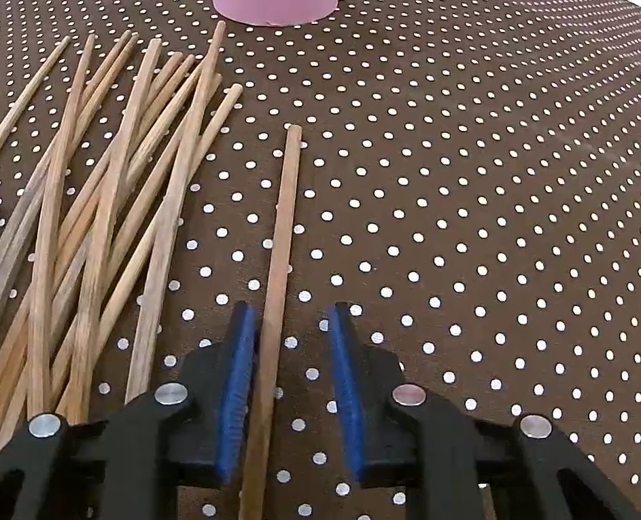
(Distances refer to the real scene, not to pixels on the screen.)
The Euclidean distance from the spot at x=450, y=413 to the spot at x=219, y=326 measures 0.080 m.
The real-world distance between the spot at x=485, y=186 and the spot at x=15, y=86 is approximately 0.252 m.
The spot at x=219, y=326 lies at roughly 0.130 m from the camera.
